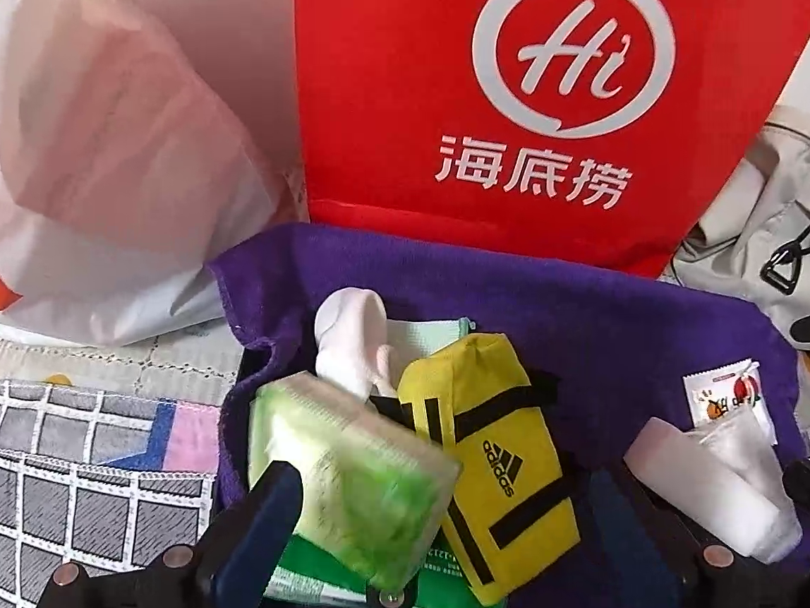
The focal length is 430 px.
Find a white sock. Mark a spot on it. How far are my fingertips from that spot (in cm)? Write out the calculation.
Where the fingertips would meet: at (446, 465), depth ≈ 13.1 cm
White sock: at (349, 342), depth ≈ 16.9 cm
Forward = object depth − fingertip depth = 16.9 − 13.1 = 3.8 cm
Right of the fingertips ≈ -3.8 cm
Down from the fingertips ≈ -3.8 cm
Straight-line distance = √(forward² + right² + down²) = √(3.8² + (-3.8)² + (-3.8)²) = 6.6 cm
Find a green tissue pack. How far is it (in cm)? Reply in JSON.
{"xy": [349, 468], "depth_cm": 13.4}
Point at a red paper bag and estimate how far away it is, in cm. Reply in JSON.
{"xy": [525, 59], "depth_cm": 14.2}
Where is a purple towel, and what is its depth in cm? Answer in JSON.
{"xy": [631, 321], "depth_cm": 26.0}
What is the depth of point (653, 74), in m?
0.14
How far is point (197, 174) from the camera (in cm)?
15.9
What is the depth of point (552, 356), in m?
0.25
